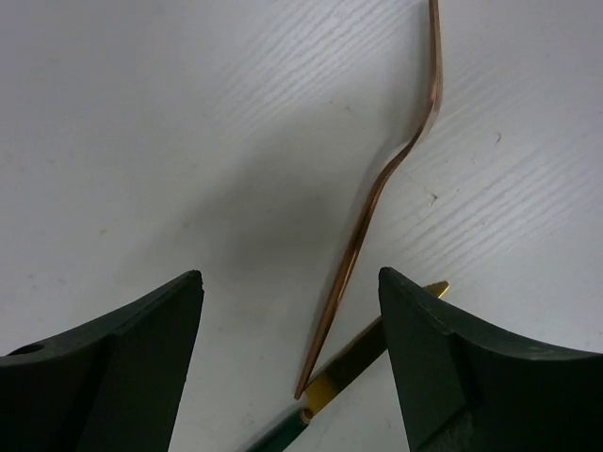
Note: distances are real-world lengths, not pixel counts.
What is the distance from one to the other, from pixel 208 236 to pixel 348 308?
0.083 metres

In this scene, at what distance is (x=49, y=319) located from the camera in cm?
21.8

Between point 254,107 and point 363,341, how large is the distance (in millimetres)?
134

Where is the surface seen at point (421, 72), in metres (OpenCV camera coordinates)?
(0.050, -0.066, 0.157)

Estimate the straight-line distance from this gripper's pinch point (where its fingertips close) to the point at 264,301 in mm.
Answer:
59

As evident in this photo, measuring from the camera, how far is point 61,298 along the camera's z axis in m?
0.212

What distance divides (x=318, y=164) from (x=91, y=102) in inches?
4.34

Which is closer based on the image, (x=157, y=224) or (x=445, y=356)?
(x=445, y=356)

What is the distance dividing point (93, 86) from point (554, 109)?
206 mm

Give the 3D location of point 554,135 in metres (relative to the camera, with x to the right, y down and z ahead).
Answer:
(0.110, -0.041, 0.162)

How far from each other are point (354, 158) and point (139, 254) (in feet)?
0.405

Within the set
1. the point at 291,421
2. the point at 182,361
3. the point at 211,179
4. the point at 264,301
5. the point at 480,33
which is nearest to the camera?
the point at 182,361

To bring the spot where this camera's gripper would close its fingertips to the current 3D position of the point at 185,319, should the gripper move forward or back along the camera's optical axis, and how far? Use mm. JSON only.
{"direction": "back", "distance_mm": 24}

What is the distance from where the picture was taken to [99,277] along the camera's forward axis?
0.674 ft

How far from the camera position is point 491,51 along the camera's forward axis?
0.153 m

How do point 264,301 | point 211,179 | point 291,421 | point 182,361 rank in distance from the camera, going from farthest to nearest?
point 291,421
point 264,301
point 211,179
point 182,361

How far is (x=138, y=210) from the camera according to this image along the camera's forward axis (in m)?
0.190

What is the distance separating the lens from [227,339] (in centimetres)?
21.3

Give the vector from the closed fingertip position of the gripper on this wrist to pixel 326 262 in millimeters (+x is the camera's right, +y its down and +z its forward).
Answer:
(17, -2, 42)

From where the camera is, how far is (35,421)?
59 millimetres

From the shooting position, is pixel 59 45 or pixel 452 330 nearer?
pixel 452 330

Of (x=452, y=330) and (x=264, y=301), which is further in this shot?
(x=264, y=301)

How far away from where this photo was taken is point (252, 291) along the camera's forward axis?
0.657 ft

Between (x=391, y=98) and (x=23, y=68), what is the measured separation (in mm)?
169

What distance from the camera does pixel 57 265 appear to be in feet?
0.672

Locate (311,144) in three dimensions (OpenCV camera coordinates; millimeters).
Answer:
(4, -39, 171)

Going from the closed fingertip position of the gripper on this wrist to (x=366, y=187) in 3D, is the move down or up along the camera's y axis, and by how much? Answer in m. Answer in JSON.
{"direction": "up", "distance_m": 0.038}
